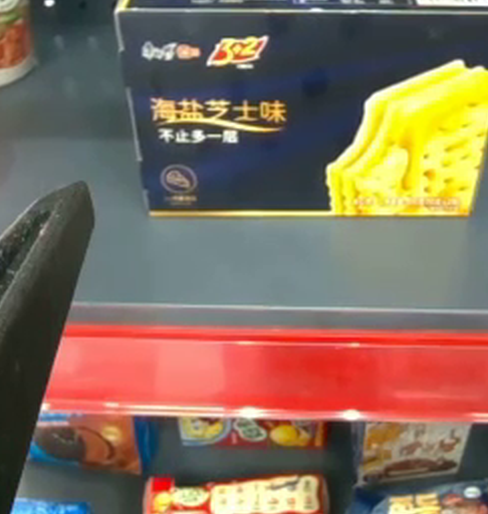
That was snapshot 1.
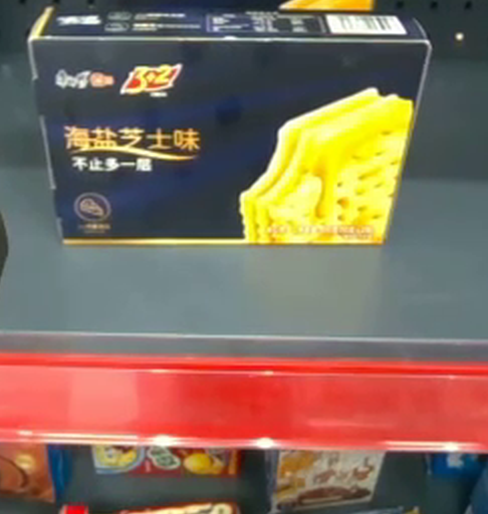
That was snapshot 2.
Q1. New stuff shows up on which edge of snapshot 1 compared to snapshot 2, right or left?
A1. left

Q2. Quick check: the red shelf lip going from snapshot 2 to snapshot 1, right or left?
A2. right

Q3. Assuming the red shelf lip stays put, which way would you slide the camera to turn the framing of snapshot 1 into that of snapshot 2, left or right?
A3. right

